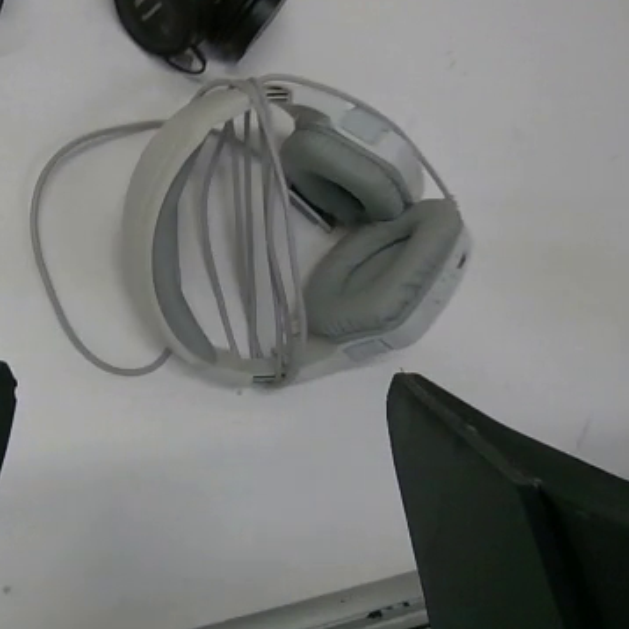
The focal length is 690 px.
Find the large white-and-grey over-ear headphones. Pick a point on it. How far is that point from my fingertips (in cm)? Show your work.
Where the fingertips would meet: at (196, 380), depth ≈ 14.9 cm
Large white-and-grey over-ear headphones: at (390, 274), depth ≈ 42.1 cm
Forward = object depth − fingertip depth = 42.1 − 14.9 = 27.2 cm
Right of the fingertips ≈ 10.7 cm
Down from the fingertips ≈ -3.4 cm
Distance = √(forward² + right² + down²) = √(27.2² + 10.7² + (-3.4)²) = 29.4 cm
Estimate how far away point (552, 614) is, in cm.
7.4
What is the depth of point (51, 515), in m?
0.402
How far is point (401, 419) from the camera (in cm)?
13.5
